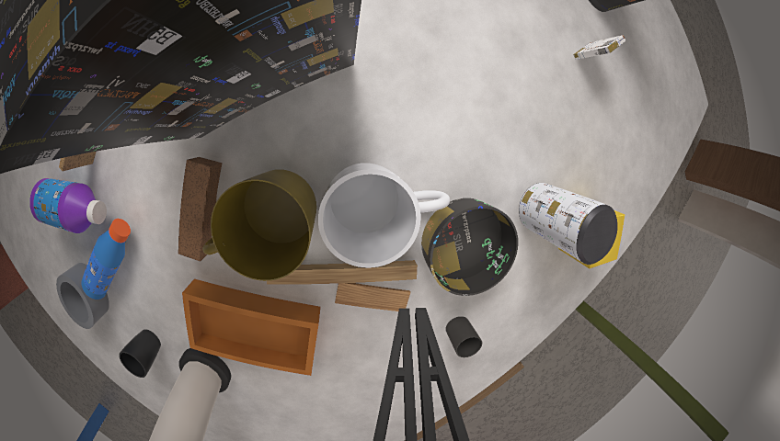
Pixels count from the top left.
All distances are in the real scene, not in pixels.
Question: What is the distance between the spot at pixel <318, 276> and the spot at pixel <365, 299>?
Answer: 6.9 centimetres

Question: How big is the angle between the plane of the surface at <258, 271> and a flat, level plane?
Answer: 88 degrees

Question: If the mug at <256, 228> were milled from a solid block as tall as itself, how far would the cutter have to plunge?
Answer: 8.2 centimetres

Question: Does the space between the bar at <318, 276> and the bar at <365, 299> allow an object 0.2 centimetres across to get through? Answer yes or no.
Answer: yes

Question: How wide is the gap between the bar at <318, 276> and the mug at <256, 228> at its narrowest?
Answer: 2.9 centimetres

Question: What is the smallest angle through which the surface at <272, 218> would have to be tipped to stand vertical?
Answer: 90 degrees

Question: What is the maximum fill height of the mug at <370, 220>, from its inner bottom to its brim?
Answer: 7.4 centimetres

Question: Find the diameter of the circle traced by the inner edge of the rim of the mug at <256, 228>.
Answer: 8.9 centimetres

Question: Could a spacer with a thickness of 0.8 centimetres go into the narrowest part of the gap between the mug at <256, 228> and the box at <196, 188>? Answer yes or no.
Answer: yes

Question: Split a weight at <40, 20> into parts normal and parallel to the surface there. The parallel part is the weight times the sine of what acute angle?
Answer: 0 degrees

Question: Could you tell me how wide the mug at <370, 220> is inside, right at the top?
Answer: 8.1 centimetres

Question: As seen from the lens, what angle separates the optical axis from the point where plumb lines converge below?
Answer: 19 degrees

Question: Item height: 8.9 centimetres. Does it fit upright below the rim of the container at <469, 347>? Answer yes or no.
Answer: no

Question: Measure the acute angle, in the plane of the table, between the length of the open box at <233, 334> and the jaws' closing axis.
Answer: 14 degrees

